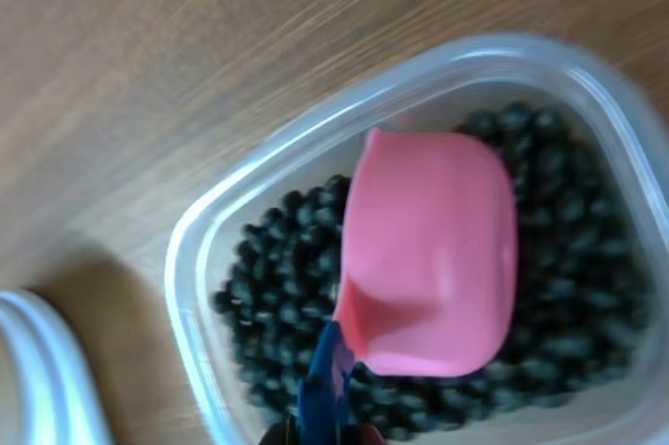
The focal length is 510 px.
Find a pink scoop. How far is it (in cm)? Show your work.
Position in the image: (427, 289)
Endpoints: (417, 376), (440, 133)
Apparent size = √((440 − 417)² + (376 − 133)²) = 244 px
Physical size ≈ 6.8 cm
Depth = focal length × physical size / apparent size = 510 × 6.8 / 244 = 14.2 cm
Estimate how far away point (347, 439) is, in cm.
8.7
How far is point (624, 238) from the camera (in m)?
0.14
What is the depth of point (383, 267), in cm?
13.7
